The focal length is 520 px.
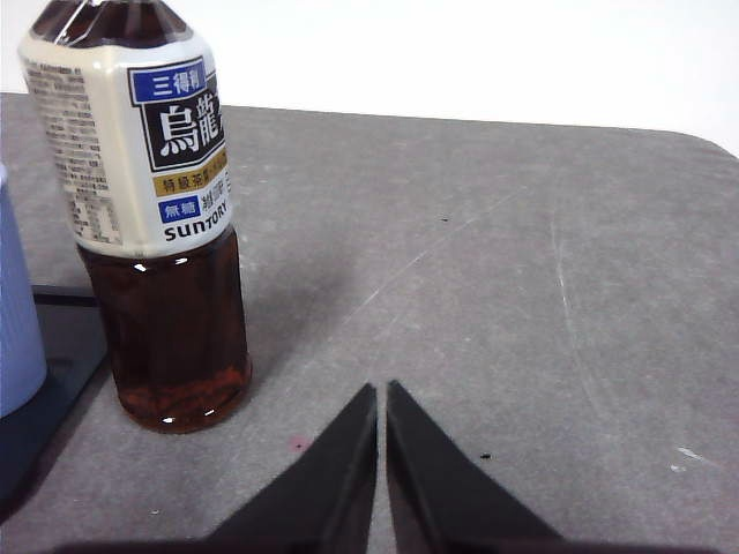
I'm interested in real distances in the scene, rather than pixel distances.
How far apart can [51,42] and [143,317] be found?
0.104 meters

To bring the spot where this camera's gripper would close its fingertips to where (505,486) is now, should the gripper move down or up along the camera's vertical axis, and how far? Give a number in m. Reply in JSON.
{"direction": "down", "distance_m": 0.066}

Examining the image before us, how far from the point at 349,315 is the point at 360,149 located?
291 mm

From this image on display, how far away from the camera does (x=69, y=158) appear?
17.5cm

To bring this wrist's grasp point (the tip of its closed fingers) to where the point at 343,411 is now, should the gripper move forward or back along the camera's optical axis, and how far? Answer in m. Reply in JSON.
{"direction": "back", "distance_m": 0.018}

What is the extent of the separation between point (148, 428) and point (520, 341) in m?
0.212

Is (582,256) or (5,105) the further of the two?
(5,105)

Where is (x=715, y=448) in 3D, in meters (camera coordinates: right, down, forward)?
(0.168, 0.087, 0.261)

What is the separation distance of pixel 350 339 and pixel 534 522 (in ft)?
0.804

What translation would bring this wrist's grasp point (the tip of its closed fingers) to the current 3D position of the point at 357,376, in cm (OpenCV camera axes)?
(-1.3, 2.7, 16.4)

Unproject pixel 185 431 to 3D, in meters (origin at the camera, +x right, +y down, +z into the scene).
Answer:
(-0.092, 0.074, 0.249)

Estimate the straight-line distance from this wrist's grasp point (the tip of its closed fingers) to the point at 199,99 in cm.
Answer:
12.3

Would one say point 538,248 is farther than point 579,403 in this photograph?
Yes

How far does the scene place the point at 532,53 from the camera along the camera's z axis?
0.623 meters

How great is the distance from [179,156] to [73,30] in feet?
0.154

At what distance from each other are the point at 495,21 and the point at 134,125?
546 millimetres

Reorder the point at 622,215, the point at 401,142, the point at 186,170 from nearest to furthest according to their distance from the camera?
the point at 186,170
the point at 622,215
the point at 401,142

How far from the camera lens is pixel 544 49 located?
620 millimetres

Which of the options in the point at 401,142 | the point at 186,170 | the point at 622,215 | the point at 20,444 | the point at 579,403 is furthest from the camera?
the point at 401,142

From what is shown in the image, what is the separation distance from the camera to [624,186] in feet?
1.729

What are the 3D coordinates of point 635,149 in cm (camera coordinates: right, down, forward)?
(30.7, -15.1, 62.6)

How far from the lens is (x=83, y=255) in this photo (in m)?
0.203

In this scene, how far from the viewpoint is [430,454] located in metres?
0.087

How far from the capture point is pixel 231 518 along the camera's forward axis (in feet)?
0.234

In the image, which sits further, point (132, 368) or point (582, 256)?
point (582, 256)

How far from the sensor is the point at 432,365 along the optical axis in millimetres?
298

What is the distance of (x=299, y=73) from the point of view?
641mm
